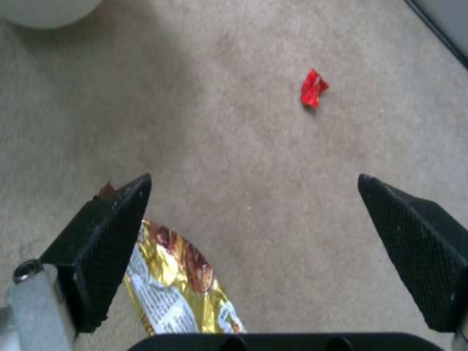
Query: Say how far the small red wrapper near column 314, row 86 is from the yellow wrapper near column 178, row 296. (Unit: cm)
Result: 33.2 centimetres
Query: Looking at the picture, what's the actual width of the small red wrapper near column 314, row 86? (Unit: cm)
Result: 3.4 centimetres
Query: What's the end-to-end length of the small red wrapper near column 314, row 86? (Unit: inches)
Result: 2.2 inches
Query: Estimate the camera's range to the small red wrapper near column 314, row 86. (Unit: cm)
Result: 40.9 centimetres
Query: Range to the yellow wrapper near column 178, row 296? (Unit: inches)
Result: 9.6 inches
